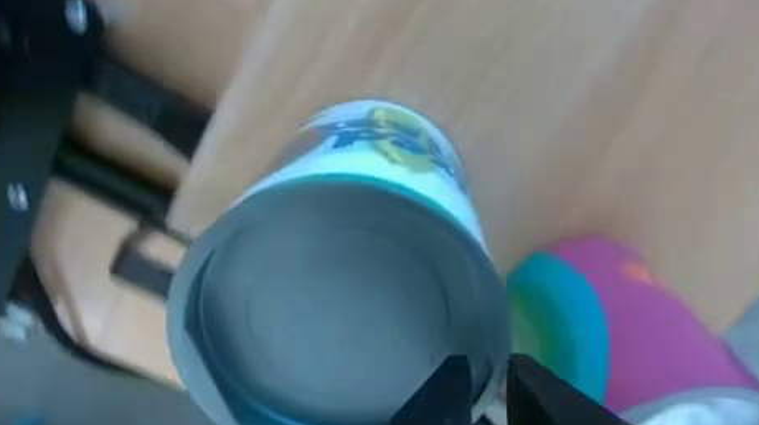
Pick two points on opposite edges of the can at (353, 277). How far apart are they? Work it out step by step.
Physical size ≈ 6.3 cm
Edge pixels: (168, 340), (482, 234)
Apparent size = √((482 - 168)² + (340 - 234)²) = 331 px
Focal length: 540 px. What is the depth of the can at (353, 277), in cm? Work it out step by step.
Depth = focal length · physical size / apparent size = 540 · 6.3 / 331 = 10.3 cm
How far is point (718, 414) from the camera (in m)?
0.119
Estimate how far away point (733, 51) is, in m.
0.160
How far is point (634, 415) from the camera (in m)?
0.116
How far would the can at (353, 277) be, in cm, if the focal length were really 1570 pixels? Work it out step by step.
Depth = focal length · physical size / apparent size = 1570 · 6.3 / 331 = 29.9 cm
